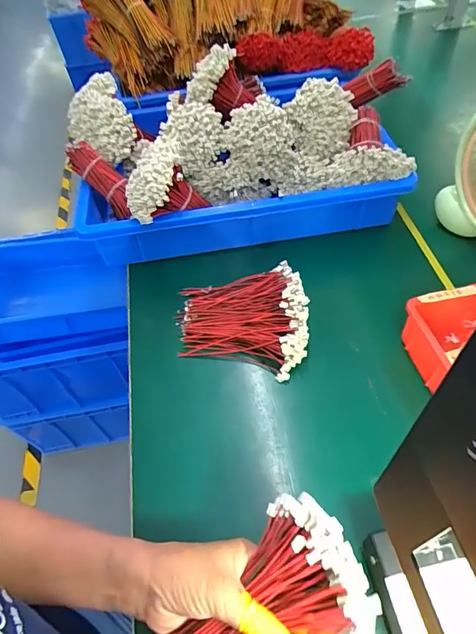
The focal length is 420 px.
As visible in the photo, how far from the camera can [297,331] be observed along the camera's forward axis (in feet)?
1.47

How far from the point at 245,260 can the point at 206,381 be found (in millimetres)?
190

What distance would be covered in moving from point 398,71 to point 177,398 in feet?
1.85

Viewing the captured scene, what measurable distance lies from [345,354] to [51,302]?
0.66 m

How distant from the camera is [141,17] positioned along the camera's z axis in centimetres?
69.0

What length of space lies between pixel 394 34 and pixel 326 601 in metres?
1.41

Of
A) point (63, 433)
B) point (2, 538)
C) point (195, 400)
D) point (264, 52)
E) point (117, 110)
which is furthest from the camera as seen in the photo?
point (63, 433)

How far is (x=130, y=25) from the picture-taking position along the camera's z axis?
2.515ft

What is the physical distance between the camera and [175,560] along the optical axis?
29.2 cm

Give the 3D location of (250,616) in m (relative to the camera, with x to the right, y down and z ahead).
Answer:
(0.008, 0.189, 0.264)

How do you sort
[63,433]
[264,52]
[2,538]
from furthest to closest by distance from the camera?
[63,433] → [264,52] → [2,538]

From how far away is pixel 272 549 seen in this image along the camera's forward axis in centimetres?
29.8

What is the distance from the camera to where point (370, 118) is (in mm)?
604

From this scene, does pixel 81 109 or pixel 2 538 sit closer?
pixel 2 538

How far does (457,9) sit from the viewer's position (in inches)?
41.29

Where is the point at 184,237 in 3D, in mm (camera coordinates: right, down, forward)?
(-68, -101, 539)

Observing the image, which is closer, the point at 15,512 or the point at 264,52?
the point at 15,512

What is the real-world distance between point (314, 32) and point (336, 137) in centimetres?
31.5

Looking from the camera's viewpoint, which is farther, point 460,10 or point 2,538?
point 460,10

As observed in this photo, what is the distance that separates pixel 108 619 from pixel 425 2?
5.027 ft

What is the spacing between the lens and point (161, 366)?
1.553 feet

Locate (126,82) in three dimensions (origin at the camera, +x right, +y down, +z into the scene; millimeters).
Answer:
(-190, -400, 725)

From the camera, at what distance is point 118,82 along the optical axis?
717 mm
